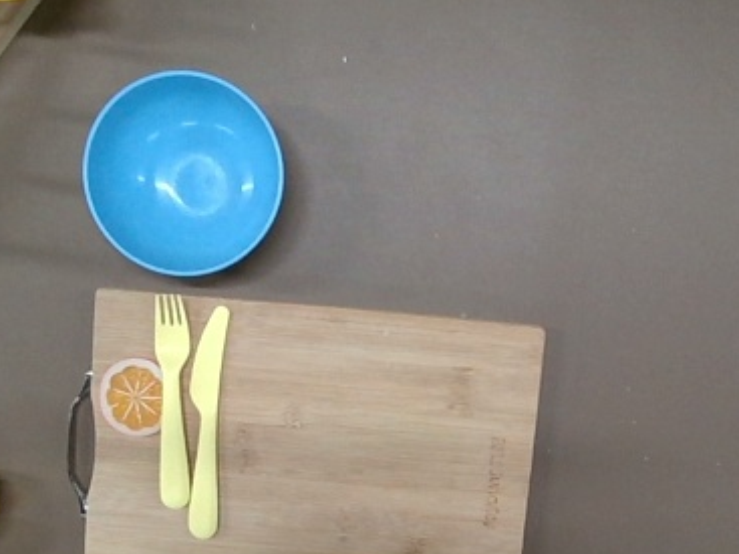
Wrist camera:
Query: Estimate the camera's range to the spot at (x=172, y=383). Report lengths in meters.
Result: Roughly 0.567 meters from the viewpoint.
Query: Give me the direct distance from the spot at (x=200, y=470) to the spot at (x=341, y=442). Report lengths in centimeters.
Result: roughly 10.6 centimeters
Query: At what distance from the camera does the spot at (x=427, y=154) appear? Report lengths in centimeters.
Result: Close to 57.7 centimeters.
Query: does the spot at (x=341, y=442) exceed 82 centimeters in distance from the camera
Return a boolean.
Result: False
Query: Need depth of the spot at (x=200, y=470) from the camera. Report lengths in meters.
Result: 0.568 meters or so.
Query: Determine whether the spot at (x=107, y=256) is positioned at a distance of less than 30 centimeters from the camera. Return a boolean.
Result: False
